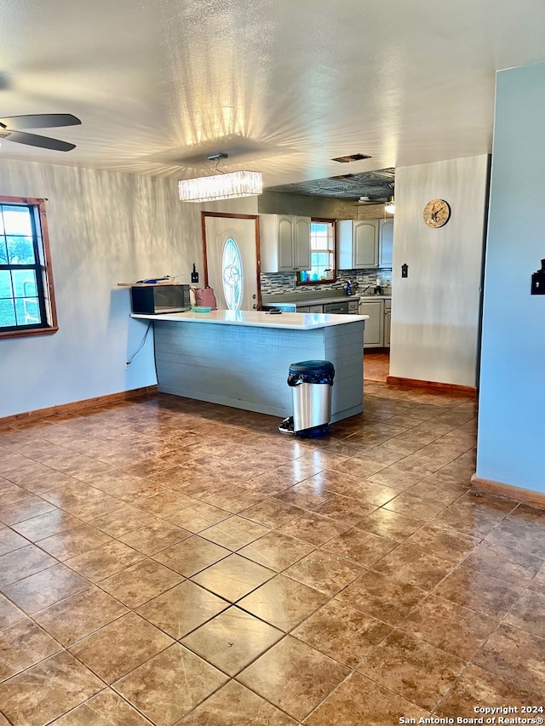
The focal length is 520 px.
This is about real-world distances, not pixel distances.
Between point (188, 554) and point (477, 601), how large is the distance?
132 centimetres

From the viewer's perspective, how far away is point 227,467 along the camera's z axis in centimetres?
363

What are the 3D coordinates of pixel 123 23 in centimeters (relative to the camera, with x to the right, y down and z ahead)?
(-61, -138, 210)

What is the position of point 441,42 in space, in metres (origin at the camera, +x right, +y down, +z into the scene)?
(0.77, -1.46, 2.35)

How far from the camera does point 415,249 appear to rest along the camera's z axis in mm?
5641

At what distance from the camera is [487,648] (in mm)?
1848

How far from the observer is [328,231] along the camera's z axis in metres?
8.80

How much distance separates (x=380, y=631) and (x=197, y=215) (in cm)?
532

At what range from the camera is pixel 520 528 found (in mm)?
2699

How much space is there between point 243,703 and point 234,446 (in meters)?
2.48

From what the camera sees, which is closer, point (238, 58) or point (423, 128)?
point (238, 58)

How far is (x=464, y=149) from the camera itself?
4.70 metres

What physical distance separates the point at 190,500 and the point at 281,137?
9.14ft

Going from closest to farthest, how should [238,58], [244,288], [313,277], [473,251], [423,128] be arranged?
[238,58]
[423,128]
[473,251]
[244,288]
[313,277]

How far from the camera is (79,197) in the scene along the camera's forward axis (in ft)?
17.0

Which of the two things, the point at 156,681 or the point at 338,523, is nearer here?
the point at 156,681

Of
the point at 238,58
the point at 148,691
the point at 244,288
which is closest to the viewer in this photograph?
the point at 148,691

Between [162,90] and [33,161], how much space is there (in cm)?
245

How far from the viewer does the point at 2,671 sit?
1812mm

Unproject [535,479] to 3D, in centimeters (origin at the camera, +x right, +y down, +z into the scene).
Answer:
(151, 67, 296)

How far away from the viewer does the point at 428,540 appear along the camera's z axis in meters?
2.59

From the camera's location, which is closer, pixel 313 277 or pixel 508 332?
pixel 508 332

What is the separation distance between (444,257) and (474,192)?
69 cm
